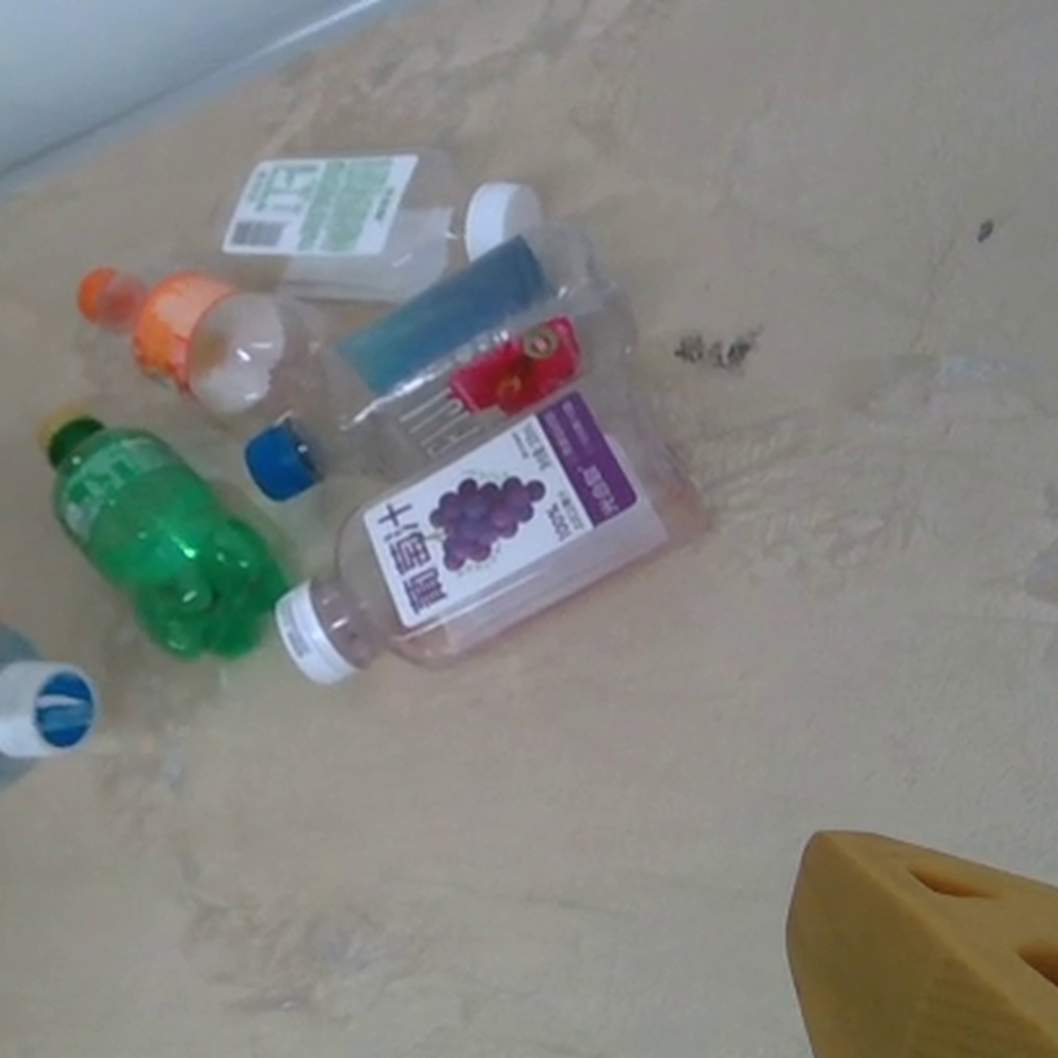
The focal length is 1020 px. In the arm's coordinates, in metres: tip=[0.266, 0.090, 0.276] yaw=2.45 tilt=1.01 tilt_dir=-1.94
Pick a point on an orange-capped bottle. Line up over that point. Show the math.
Orange-capped bottle: pixel (193, 333)
Going straight down, the gripper lands at: (789, 977)
Gap right in the picture ≈ -0.197 m
Gap up in the picture ≈ 0.258 m
Picture right, in the arm's axes = (cos(yaw), sin(yaw)) = (cos(2.45), sin(2.45)) = (-0.770, 0.638)
Picture up, in the arm's axes = (-sin(yaw), cos(yaw)) = (-0.638, -0.770)
Move = gap right × picture right + gap up × picture up = -0.197 × (-0.770, 0.638) + 0.258 × (-0.638, -0.770) = (-0.013, -0.324) m
Target = tip + move = (0.266, 0.090) + (-0.013, -0.324) = (0.253, -0.234) m
Distance to move = √((-0.013)² + (-0.324)²) = 0.324 m
Already lined up (within 0.02 m)? 0.324 ≥ 0.02, so no
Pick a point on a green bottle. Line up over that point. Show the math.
Green bottle: pixel (159, 548)
Going straight down, the gripper lands at: (789, 977)
Gap right in the picture ≈ -0.208 m
Gap up in the picture ≈ 0.160 m
Picture right, in the arm's axes = (cos(yaw), sin(yaw)) = (cos(2.45), sin(2.45)) = (-0.770, 0.638)
Picture up, in the arm's axes = (-sin(yaw), cos(yaw)) = (-0.638, -0.770)
Move = gap right × picture right + gap up × picture up = -0.208 × (-0.770, 0.638) + 0.160 × (-0.638, -0.770) = (0.058, -0.256) m
Target = tip + move = (0.266, 0.090) + (0.058, -0.256) = (0.324, -0.166) m
Distance to move = √(0.058² + (-0.256)²) = 0.262 m
Already lined up (within 0.02 m)? 0.262 ≥ 0.02, so no
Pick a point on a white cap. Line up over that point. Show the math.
White cap: pixel (35, 711)
Going straight down, the gripper lands at: (789, 977)
Gap right in the picture ≈ -0.192 m
Gap up in the picture ≈ 0.073 m
Picture right, in the arm's axes = (cos(yaw), sin(yaw)) = (cos(2.45), sin(2.45)) = (-0.770, 0.638)
Picture up, in the arm's axes = (-sin(yaw), cos(yaw)) = (-0.638, -0.770)
Move = gap right × picture right + gap up × picture up = -0.192 × (-0.770, 0.638) + 0.073 × (-0.638, -0.770) = (0.101, -0.179) m
Target = tip + move = (0.266, 0.090) + (0.101, -0.179) = (0.367, -0.089) m
Distance to move = √(0.101² + (-0.179)²) = 0.206 m
Already lined up (within 0.02 m)? 0.206 ≥ 0.02, so no
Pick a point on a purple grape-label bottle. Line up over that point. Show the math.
Purple grape-label bottle: pixel (491, 522)
Going straight down, the gripper lands at: (789, 977)
Gap right in the picture ≈ -0.071 m
Gap up in the picture ≈ 0.148 m
Picture right, in the arm's axes = (cos(yaw), sin(yaw)) = (cos(2.45), sin(2.45)) = (-0.770, 0.638)
Picture up, in the arm's axes = (-sin(yaw), cos(yaw)) = (-0.638, -0.770)
Move = gap right × picture right + gap up × picture up = -0.071 × (-0.770, 0.638) + 0.148 × (-0.638, -0.770) = (-0.040, -0.159) m
Target = tip + move = (0.266, 0.090) + (-0.040, -0.159) = (0.226, -0.069) m
Distance to move = √((-0.040)² + (-0.159)²) = 0.164 m
Already lined up (within 0.02 m)? 0.164 ≥ 0.02, so no
